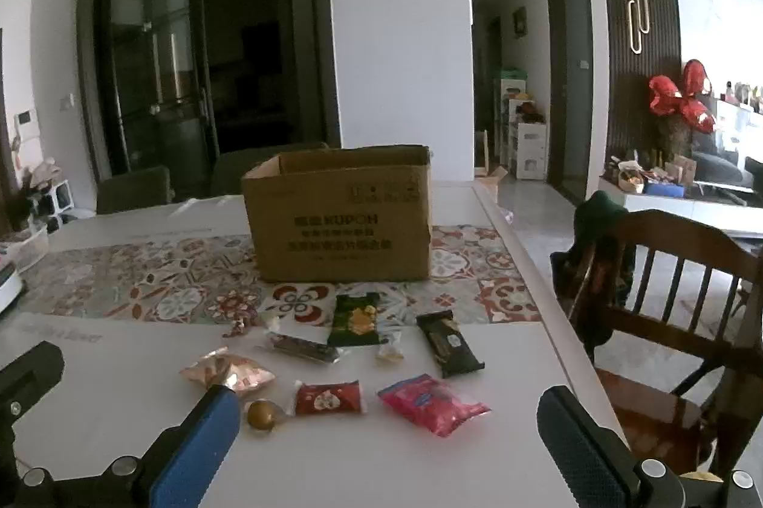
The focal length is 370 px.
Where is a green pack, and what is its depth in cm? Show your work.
Location: (357, 321)
Endpoints: (331, 320), (376, 319)
Apparent span = √((376 − 331)² + (320 − 319)²) = 45 px
Physical span ≈ 4.9 cm
Depth = focal length × physical span ÷ apparent span = 370 × 4.9 ÷ 45 = 40.3 cm
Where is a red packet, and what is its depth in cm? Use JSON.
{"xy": [329, 398], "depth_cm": 29.2}
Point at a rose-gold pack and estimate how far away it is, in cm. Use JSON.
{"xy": [230, 372], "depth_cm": 29.5}
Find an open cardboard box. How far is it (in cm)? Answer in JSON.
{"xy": [341, 225], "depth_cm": 44.3}
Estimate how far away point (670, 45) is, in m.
1.689
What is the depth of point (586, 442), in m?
0.075
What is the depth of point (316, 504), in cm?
22.1
